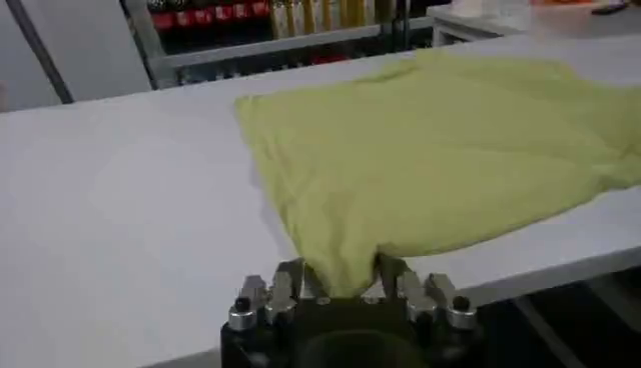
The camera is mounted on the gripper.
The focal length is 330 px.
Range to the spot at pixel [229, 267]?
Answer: 9.8 inches or so.
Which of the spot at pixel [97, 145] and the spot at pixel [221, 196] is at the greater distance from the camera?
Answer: The more distant is the spot at pixel [97, 145].
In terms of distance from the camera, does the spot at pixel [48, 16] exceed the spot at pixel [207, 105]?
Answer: yes
